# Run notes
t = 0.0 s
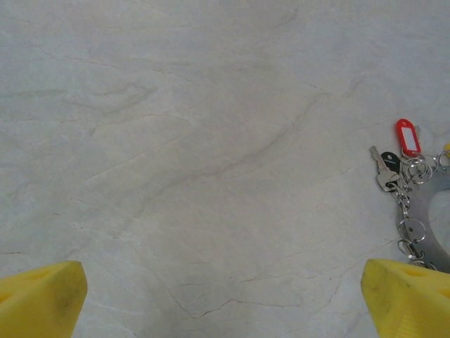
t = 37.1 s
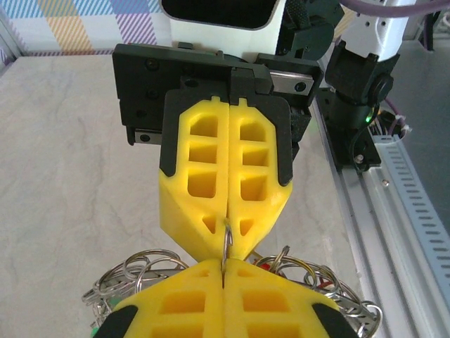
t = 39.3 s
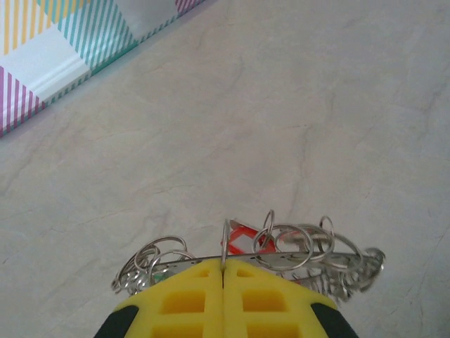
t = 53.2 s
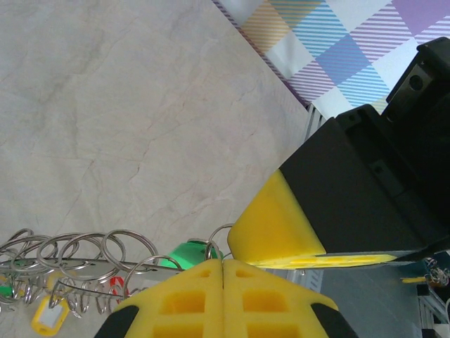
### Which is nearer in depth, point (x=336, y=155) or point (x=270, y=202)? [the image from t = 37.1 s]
point (x=270, y=202)

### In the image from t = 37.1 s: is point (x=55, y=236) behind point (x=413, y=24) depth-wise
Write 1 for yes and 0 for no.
0

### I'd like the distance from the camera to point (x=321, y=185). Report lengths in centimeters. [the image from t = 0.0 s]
28.6 cm.

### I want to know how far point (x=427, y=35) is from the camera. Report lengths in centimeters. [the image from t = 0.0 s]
Estimated at 39.7 cm.

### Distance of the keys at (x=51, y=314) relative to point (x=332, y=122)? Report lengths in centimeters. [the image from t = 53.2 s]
~26.0 cm

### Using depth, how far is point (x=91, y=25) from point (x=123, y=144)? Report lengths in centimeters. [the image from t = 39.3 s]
It comes to 18.4 cm.

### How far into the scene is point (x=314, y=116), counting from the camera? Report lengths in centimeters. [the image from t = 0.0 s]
Estimated at 31.9 cm.

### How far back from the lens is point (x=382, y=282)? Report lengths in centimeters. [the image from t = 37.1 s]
About 32.8 cm.

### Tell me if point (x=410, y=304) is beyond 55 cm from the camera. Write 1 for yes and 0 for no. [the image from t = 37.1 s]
0

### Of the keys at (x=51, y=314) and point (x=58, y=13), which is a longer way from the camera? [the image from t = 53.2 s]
Point (x=58, y=13) sits farther back.

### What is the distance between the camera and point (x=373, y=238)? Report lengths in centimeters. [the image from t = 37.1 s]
It's about 36.2 cm away.

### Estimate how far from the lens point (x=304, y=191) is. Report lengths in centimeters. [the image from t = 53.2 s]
Roughly 10.3 cm.

